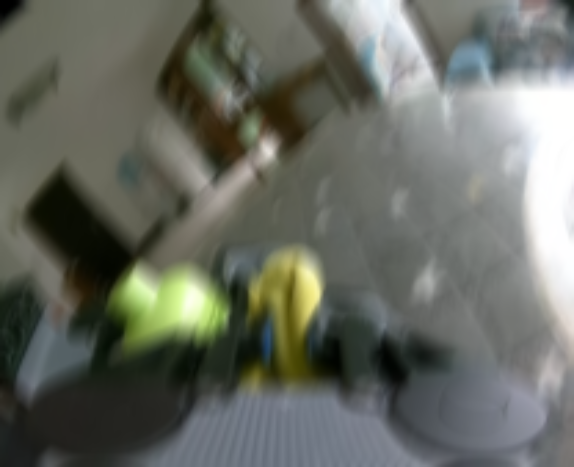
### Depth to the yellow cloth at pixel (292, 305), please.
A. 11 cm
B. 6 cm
A

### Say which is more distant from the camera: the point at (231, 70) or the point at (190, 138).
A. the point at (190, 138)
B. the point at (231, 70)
A

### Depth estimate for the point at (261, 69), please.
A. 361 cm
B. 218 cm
B

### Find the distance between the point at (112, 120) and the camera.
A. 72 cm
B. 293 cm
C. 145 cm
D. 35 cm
B

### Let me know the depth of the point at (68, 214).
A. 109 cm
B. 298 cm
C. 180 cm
B

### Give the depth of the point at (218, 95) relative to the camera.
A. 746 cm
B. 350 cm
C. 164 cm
B

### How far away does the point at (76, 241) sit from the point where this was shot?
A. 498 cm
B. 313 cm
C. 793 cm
B

